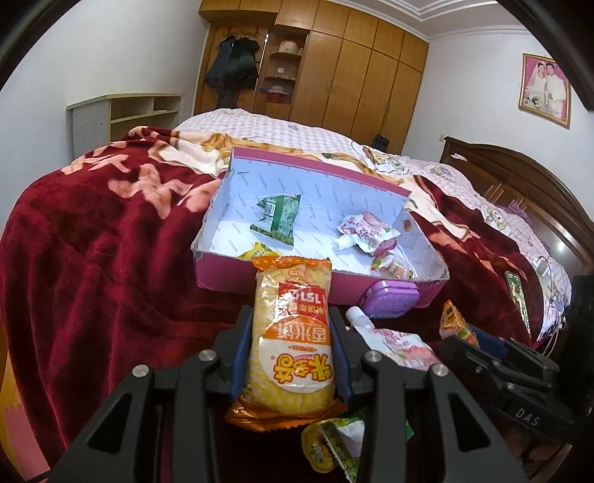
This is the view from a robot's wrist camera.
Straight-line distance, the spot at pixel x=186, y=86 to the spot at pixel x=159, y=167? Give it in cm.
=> 297.8 centimeters
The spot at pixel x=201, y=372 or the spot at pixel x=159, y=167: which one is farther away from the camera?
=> the spot at pixel x=159, y=167
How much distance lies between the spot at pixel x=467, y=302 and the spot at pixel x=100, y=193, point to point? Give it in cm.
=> 54.5 centimeters
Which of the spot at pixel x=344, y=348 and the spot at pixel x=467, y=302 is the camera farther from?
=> the spot at pixel x=467, y=302
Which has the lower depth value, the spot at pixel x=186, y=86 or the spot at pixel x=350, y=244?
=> the spot at pixel x=350, y=244
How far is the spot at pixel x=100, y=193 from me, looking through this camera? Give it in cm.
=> 22.8 centimeters
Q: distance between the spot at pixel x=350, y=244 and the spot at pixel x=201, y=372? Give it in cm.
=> 25.5 centimeters
